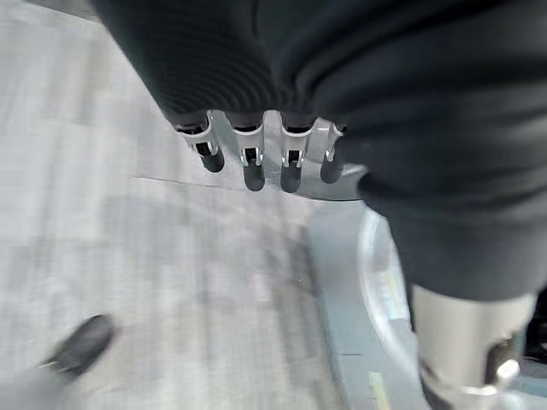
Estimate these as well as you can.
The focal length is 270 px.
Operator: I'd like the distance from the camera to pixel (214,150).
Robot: Approximately 14.7 cm.
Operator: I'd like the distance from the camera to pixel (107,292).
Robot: Approximately 49.3 cm.
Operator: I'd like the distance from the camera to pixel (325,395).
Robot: Approximately 58.1 cm.
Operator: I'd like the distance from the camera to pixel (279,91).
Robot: Approximately 7.0 cm.
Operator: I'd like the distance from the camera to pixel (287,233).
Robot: Approximately 72.7 cm.
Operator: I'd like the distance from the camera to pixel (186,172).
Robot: Approximately 67.0 cm.
